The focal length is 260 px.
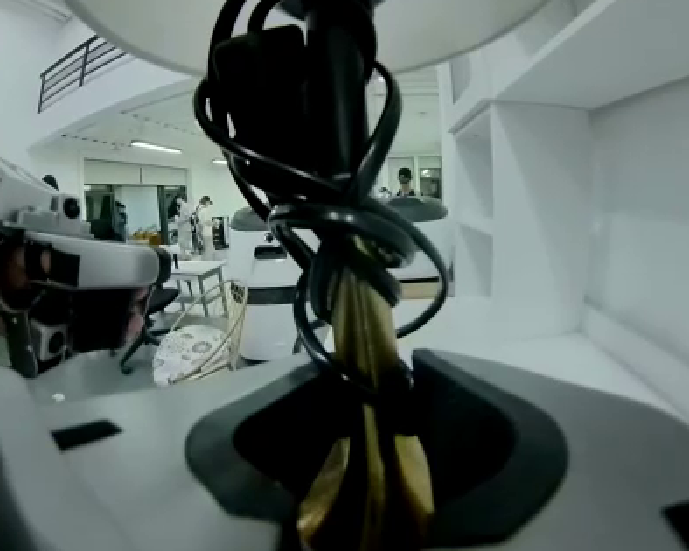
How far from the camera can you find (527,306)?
0.468 meters

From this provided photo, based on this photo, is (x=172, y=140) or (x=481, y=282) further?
(x=172, y=140)

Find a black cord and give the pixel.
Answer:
(306,153)

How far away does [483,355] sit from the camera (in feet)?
1.613

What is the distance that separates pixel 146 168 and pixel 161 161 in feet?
1.187

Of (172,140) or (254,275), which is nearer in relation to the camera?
(254,275)

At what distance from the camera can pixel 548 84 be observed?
0.870 feet

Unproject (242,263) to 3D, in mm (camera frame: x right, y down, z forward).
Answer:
(-522, -52, 1325)

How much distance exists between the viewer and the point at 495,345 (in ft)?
1.645

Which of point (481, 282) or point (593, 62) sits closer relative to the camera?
point (593, 62)

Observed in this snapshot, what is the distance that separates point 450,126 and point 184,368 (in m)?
1.299

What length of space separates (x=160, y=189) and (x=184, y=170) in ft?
1.982

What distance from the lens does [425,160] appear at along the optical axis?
3.346 m

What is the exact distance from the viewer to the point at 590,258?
16.51 inches

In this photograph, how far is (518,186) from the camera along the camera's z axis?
1.312ft

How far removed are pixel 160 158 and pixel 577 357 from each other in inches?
217.81

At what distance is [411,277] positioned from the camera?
1.290 m

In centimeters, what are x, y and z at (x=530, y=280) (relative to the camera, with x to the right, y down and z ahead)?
(36.2, 2.4, 45.1)
